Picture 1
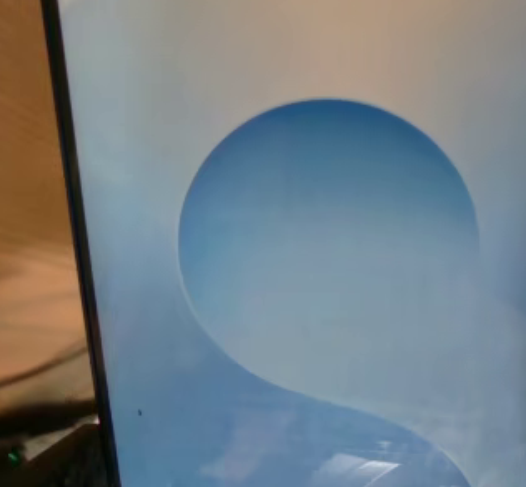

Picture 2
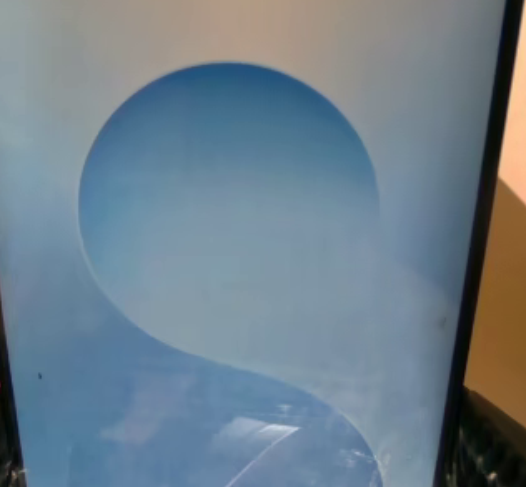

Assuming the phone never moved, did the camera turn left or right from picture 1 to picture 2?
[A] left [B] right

B

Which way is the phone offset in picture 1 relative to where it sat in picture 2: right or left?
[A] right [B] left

A

